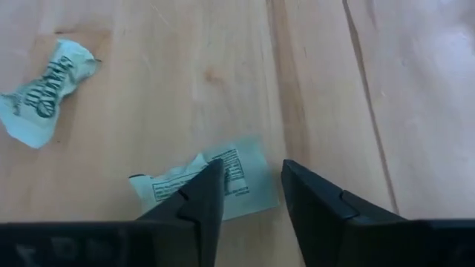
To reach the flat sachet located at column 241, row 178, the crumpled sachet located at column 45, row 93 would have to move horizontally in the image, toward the right.
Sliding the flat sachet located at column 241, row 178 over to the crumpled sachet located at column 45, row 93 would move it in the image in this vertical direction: up.
